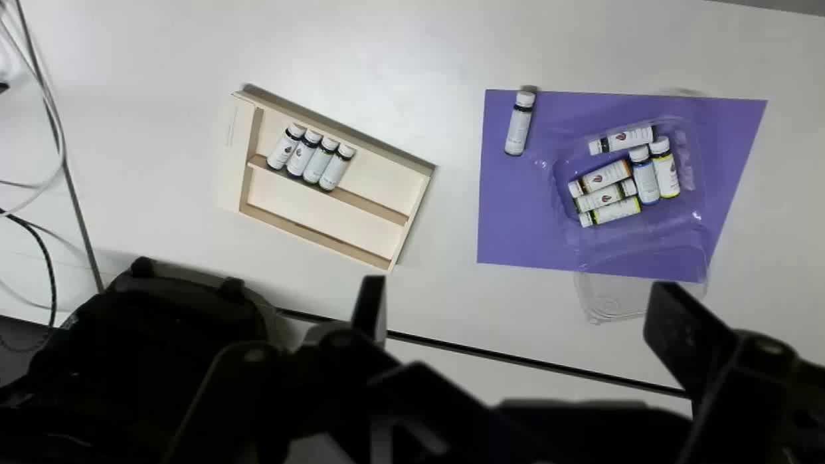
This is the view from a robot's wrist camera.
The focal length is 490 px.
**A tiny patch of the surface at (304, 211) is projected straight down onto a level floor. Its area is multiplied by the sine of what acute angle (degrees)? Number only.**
90

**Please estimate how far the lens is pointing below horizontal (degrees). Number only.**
58

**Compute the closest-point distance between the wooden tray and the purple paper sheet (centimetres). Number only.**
6.7

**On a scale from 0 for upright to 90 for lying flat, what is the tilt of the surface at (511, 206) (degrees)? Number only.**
89

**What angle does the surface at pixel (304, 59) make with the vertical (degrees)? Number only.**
90

